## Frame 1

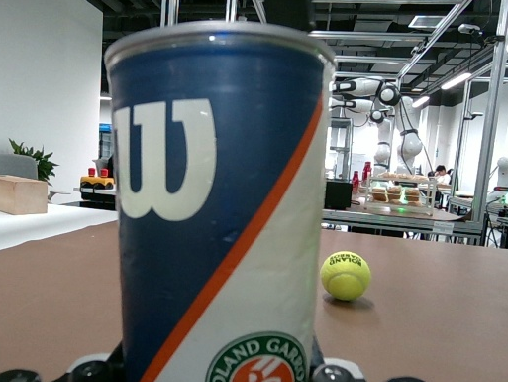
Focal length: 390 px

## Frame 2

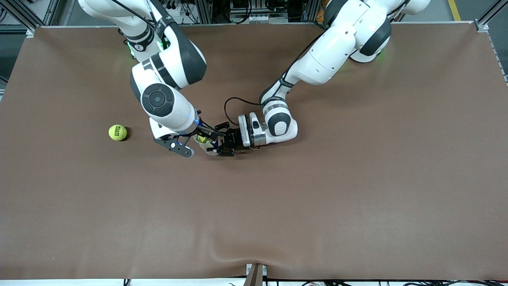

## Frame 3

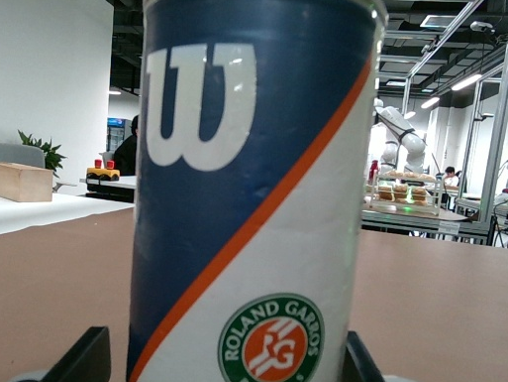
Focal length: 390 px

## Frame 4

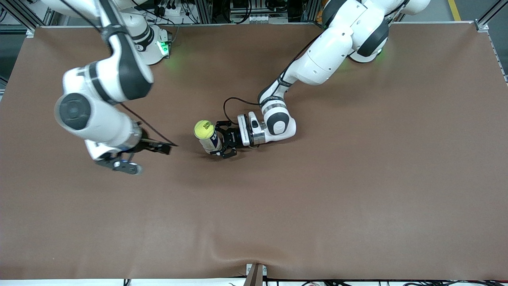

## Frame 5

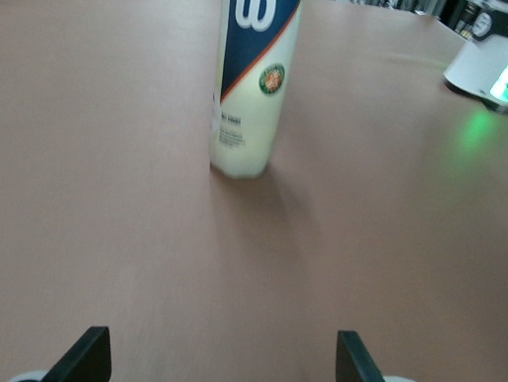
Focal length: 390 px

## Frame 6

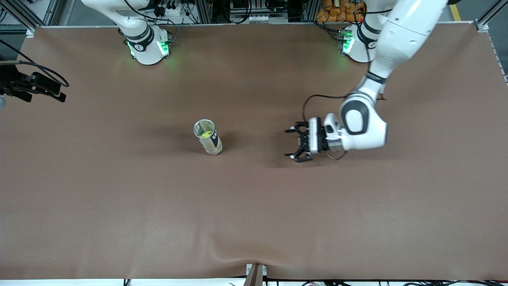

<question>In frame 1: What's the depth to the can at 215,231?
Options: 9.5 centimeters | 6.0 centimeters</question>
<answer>9.5 centimeters</answer>
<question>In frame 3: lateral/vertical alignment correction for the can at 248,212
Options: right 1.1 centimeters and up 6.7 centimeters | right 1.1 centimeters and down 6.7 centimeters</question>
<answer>right 1.1 centimeters and up 6.7 centimeters</answer>
